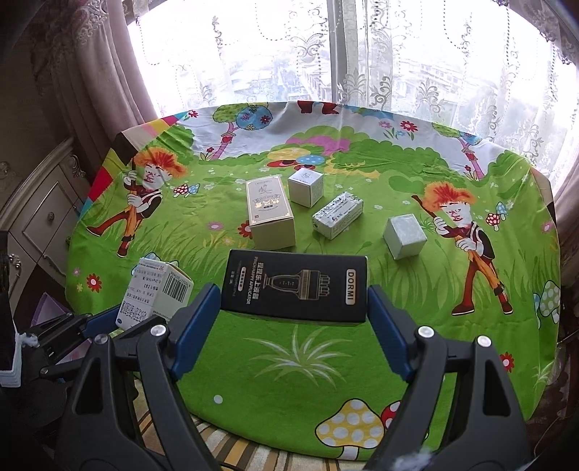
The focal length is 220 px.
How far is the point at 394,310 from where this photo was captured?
87mm

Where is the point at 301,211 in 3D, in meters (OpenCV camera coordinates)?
(0.012, -0.020, 0.331)

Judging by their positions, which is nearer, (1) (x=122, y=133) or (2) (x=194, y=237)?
(2) (x=194, y=237)

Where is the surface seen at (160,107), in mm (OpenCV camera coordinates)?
(-453, -402, 583)

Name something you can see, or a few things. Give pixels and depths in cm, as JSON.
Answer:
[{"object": "tan carton", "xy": [270, 214], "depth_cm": 25.9}, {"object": "green cartoon-print tabletop", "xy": [290, 362], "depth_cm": 19.0}, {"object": "black gold-lettered cardboard box", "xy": [295, 290], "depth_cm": 11.6}]

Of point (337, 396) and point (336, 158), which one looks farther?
point (336, 158)

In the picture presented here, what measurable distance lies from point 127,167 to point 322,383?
20.10 inches

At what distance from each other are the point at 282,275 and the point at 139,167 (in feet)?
1.464

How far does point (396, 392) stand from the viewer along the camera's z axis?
0.154 metres

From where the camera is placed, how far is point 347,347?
0.195 m

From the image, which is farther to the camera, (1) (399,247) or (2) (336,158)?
(2) (336,158)

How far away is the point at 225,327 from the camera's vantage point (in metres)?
0.219

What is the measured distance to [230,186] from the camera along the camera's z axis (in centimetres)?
39.1

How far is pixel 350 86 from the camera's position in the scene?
0.479 meters

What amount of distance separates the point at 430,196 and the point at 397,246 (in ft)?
0.535

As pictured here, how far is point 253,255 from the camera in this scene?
0.422 feet

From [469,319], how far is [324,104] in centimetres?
53.6

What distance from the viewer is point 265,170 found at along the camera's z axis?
0.419 meters
